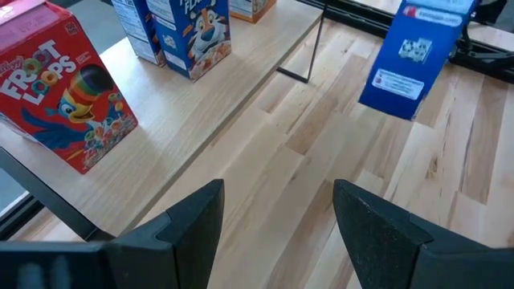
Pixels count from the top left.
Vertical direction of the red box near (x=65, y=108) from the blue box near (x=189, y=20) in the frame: down
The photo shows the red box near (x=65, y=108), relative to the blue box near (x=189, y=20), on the left.
